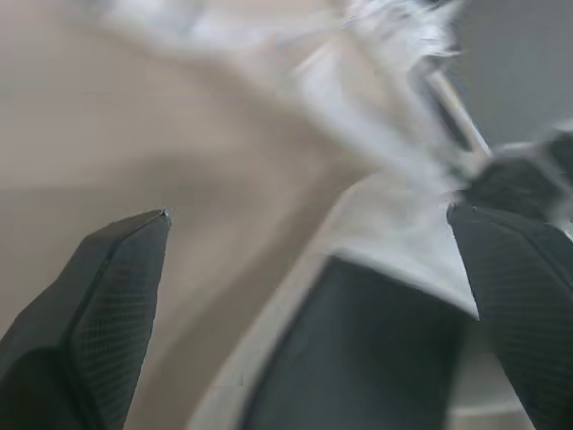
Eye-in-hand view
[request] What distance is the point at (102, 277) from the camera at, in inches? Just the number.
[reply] 2.5
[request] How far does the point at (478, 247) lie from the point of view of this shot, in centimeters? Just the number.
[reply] 8.7
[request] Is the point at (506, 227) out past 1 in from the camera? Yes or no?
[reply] yes
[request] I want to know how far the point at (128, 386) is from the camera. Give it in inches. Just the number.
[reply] 2.8
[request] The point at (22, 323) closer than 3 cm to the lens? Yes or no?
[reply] no
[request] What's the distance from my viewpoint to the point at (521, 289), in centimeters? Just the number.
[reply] 7.1
